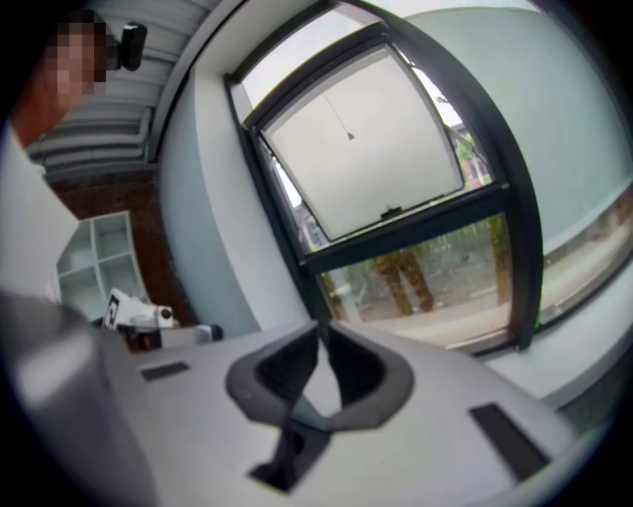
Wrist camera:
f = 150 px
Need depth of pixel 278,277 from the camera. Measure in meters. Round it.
0.61 meters
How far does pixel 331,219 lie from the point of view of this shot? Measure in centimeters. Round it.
89 centimeters
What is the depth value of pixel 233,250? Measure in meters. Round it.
0.48 meters
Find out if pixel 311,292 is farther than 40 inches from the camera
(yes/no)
no
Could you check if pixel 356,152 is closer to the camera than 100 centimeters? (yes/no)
yes
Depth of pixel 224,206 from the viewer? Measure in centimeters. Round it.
49 centimeters
